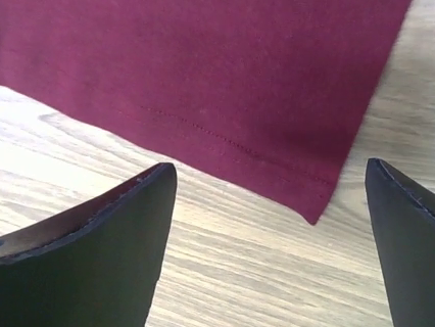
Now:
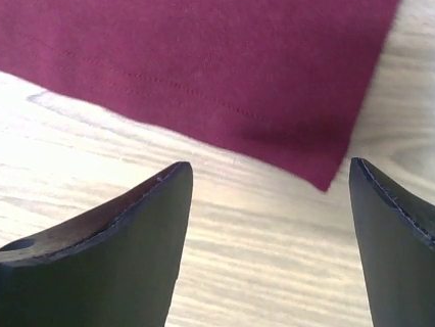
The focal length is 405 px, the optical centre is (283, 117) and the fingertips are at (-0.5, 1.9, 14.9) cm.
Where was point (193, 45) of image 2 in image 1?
[201, 84]
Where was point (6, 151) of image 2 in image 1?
[14, 162]
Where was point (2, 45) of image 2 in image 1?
[27, 72]
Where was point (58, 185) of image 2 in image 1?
[60, 197]
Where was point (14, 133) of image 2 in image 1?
[24, 147]
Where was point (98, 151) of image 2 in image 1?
[100, 170]
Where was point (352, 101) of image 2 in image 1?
[347, 132]
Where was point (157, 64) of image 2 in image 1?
[167, 100]
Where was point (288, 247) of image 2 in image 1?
[267, 274]
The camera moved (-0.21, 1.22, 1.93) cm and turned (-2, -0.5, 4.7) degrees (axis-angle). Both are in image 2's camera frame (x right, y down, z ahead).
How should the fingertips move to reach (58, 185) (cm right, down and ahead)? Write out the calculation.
Match in image 1: (60, 197)
Lens distortion: small
Corrected for the turn = (60, 197) rotated by (2, 0.5, -4.7) degrees = (73, 200)
Parallax in x = 73 - 58 = 15 px
Pixels from centre = 73 - 283 = -210 px
Depth = (focal length * move right - pixels from centre * move ahead) / parallax = (405 * (-0.21) - (-210) * 1.93) / 15 = (-85.05 - (-405.3)) / 15 = 320.25 / 15 = 21.4 cm
Right of the camera: about -12.1 cm
Down from the camera: about 3.6 cm
Offset = (right, down, depth) - fingertips = (-12.1, 3.6, 21.4) - (-0.5, 1.9, 14.9) = (-11.6, 1.7, 6.5) cm
Between the fingers? no
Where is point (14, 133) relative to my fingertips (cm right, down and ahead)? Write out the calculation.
Match in image 1: (24, 147)
Lens distortion: small
Corrected for the turn = (24, 147) rotated by (2, 0.5, -4.7) degrees = (32, 153)
Parallax in y = 153 - 133 = 20 px
Pixels from centre = 153 - 117 = 36 px
Depth = (focal length * move down - pixels from centre * move ahead) / parallax = (405 * 1.22 - 36 * 1.93) / 20 = (494.1 - 69.48) / 20 = 424.62 / 20 = 21.2 cm
Right of the camera: about -14.3 cm
Down from the camera: about 0.8 cm
Offset = (right, down, depth) - fingertips = (-14.3, 0.8, 21.2) - (-0.5, 1.9, 14.9) = (-13.8, -1.1, 6.3) cm
Between the fingers? no
